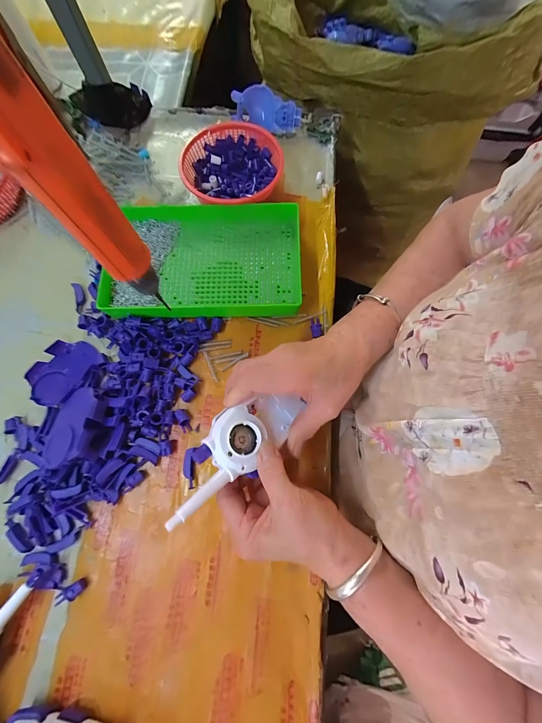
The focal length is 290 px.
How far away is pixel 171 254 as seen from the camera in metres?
0.385

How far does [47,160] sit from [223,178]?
1.094 feet

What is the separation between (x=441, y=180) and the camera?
555 mm

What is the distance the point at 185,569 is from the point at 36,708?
0.554ft

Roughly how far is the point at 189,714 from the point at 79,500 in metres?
0.226

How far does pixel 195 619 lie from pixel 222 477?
0.162 m

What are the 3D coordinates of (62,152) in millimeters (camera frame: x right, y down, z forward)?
(-100, -101, 139)

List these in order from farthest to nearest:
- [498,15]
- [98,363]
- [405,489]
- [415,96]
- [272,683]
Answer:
[498,15] → [415,96] → [98,363] → [272,683] → [405,489]

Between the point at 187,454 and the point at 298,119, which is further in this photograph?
the point at 298,119

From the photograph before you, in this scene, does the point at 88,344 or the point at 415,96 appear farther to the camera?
the point at 415,96

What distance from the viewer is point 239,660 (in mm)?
279

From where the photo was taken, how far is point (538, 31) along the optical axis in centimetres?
39.3

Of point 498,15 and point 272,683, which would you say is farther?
point 498,15

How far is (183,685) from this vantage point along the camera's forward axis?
0.906 ft

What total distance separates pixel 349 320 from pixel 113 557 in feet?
1.157

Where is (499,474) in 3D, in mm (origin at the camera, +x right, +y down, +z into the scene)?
(133, 66, 168)

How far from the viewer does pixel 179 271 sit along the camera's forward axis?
38.1cm

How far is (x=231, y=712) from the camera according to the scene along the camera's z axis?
0.267 metres

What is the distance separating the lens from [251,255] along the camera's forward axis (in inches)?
15.11

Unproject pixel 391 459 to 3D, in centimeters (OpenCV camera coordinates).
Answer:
(10.9, 8.8, 26.0)

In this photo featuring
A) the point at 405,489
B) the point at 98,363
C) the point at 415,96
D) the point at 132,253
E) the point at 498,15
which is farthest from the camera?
the point at 498,15

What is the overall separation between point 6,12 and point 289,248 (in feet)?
1.886

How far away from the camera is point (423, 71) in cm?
40.2
